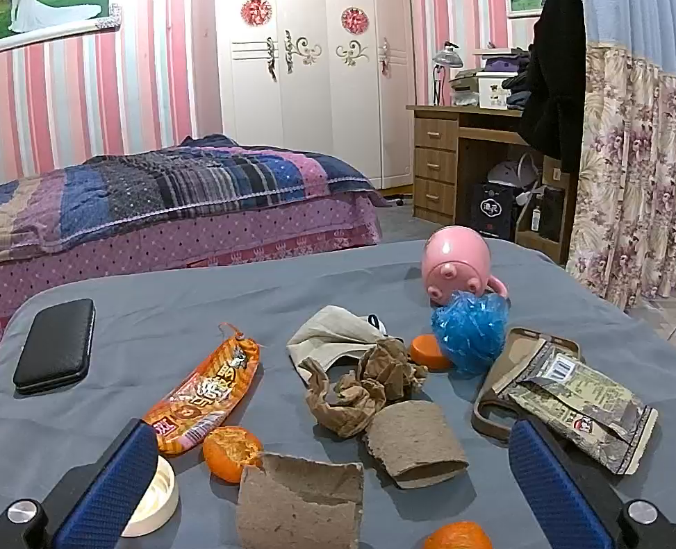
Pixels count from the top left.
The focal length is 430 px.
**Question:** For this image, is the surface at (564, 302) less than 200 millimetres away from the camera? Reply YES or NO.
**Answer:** NO

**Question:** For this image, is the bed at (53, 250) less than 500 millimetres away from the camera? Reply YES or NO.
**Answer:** NO

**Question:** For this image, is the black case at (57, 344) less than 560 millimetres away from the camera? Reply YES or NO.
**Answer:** YES

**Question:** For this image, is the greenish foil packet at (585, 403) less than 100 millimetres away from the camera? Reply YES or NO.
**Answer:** NO

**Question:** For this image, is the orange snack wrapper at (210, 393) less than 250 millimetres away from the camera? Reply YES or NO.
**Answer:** NO

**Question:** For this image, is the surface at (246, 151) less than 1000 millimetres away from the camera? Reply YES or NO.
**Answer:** NO

